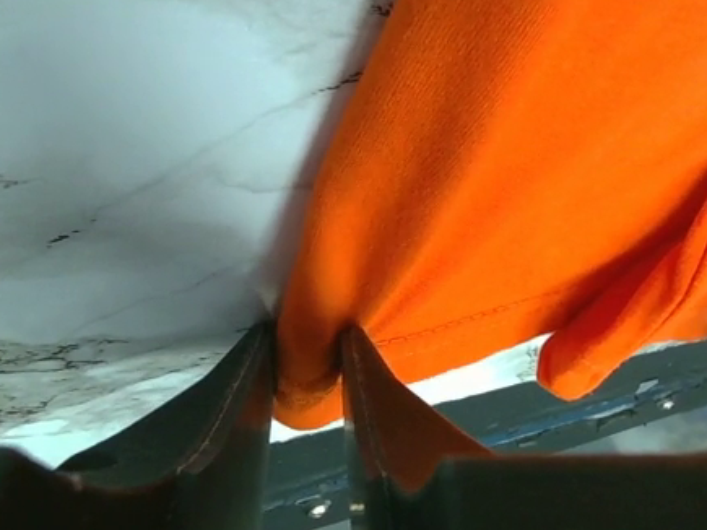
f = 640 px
Camera-to-point (161, 482) range? A rough figure will do. Reply in plain English.
=> Along the camera's viewing axis, point (161, 482) is 6 cm out.
What's the distance from my viewpoint to point (70, 17)? A rough figure will do. Reply in plain English.
=> The photo places point (70, 17) at a depth of 7 cm.
Tell me if point (247, 91) is nearer to the camera than 4 cm. Return a boolean.
=> false
Give an estimate of the distance between point (639, 142) and point (161, 482). A rough figure will do. Reply in plain English.
=> The estimated distance from point (161, 482) to point (639, 142) is 12 cm.
